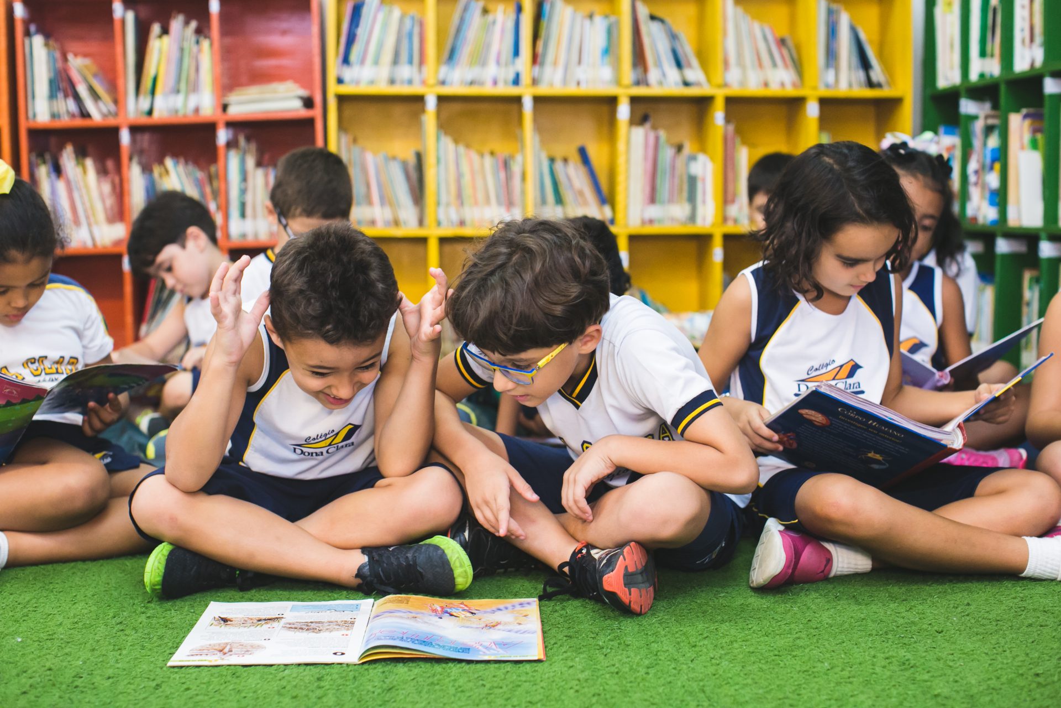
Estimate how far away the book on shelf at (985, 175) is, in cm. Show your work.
Edges: (984, 111), (982, 223)
Real size: about 37.0 cm
Size in pixels = sqrt((984 - 982)^2 + (223 - 111)^2) = 112 px
Focal length: about 870 px
Depth = focal length * real size / size in pixels = 870 * 37.0 / 112 = 287.4 cm
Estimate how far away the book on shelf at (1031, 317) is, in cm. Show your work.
Edges: (1031, 268), (1029, 364)
Real size: about 30.5 cm
Size in pixels = sqrt((1031 - 1029)^2 + (364 - 268)^2) = 96 px
Depth = focal length * real size / size in pixels = 870 * 30.5 / 96 = 276.4 cm
